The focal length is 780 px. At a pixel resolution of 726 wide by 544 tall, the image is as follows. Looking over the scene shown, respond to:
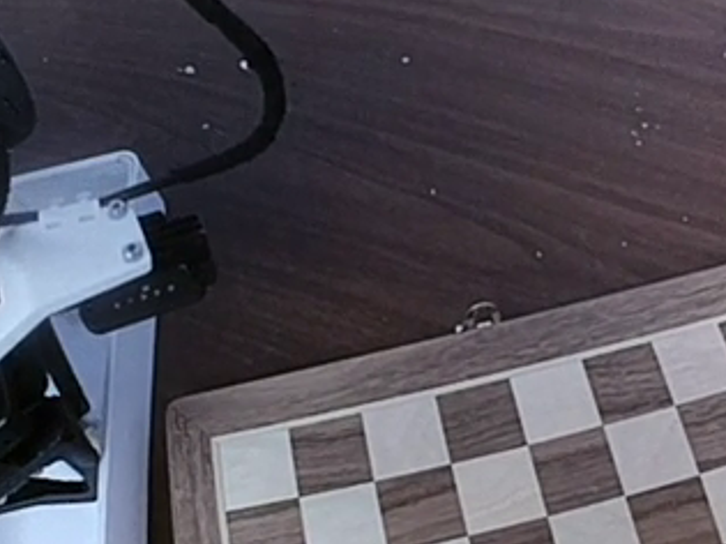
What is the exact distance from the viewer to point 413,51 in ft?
1.483

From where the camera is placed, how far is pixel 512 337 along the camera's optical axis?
1.045 feet

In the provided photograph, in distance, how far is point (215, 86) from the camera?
46.7cm

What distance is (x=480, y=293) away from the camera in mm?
359

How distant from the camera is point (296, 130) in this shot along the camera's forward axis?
0.434 m

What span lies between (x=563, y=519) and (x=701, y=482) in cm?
5.6

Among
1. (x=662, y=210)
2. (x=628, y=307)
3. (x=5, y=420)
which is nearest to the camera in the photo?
(x=5, y=420)

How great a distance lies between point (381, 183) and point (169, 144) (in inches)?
5.30

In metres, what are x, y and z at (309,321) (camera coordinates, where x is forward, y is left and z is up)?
(0.368, 0.025, -0.023)

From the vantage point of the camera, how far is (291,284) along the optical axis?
1.250 ft

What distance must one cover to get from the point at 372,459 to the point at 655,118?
0.238m

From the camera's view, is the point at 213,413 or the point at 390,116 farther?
the point at 390,116

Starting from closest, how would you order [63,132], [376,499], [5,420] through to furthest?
1. [5,420]
2. [376,499]
3. [63,132]

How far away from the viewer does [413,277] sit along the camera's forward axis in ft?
1.216

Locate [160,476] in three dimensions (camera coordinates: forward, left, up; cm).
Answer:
(34.0, 9.3, -9.2)

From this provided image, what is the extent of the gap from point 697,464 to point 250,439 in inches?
7.04

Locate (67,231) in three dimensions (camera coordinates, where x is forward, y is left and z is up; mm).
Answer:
(270, 107, 15)

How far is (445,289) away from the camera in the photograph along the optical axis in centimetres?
36.4

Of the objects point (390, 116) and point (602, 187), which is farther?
point (390, 116)

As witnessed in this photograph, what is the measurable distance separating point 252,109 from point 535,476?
0.270 meters

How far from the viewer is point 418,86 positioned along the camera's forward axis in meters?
0.435

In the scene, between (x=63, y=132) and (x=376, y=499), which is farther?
(x=63, y=132)

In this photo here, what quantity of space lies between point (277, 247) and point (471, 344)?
12.2 centimetres
